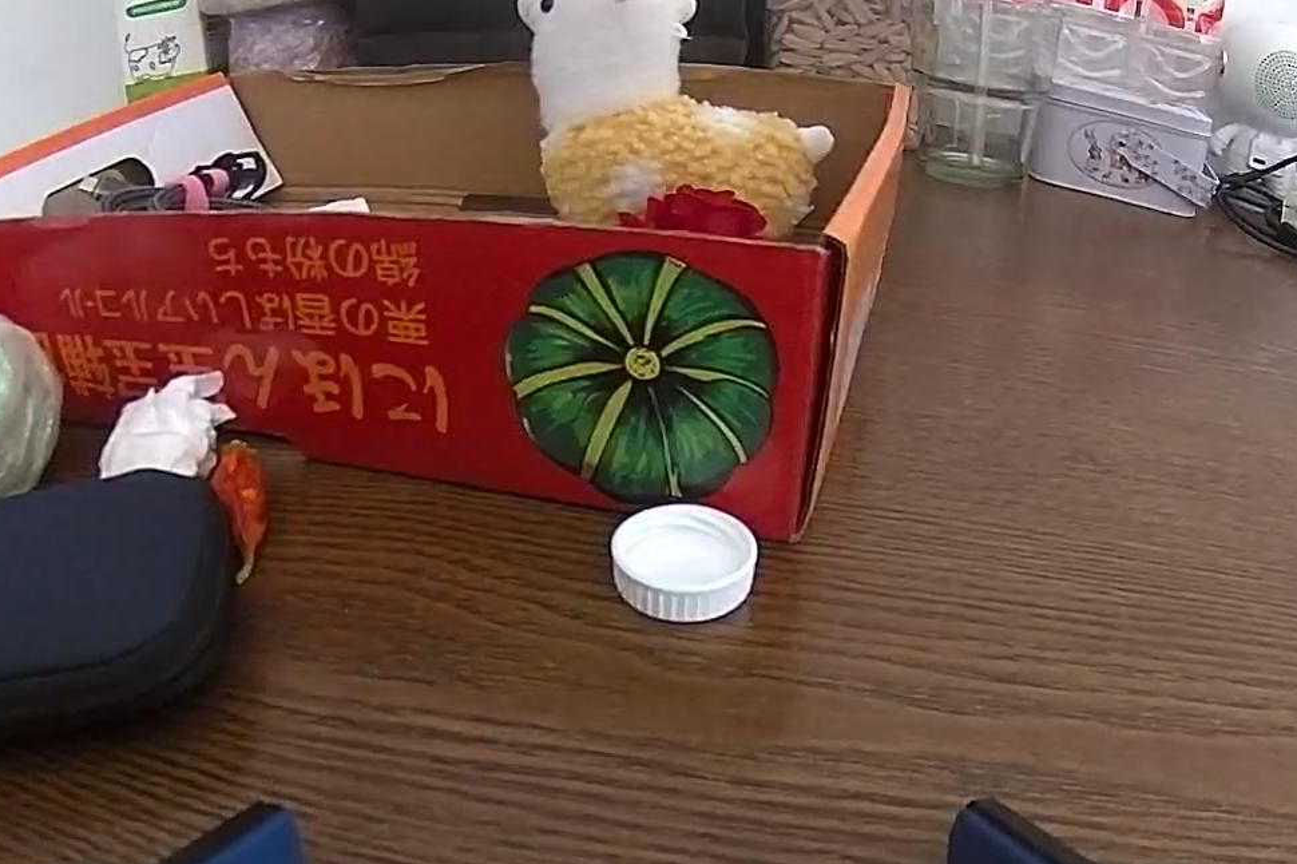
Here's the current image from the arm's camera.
With focus locked on the red flower at [689, 209], does the white cap at [681, 559] sit behind the focus or in front of the focus?
Answer: In front of the focus
With equal real widths, which would appear wider in the image: the plush alpaca or the white cap at [681, 559]?
Answer: The white cap
